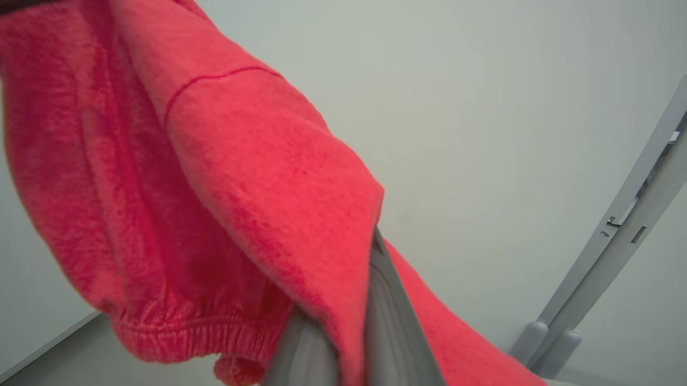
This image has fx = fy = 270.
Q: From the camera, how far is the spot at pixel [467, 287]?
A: The depth is 22.6in.
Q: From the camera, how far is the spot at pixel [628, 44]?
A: The depth is 14.2in.
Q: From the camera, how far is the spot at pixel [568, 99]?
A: The depth is 16.1in.
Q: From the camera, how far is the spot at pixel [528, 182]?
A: The depth is 18.5in.
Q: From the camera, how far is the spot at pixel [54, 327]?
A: The depth is 19.3in.
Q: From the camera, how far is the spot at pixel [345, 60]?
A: The depth is 18.9in.
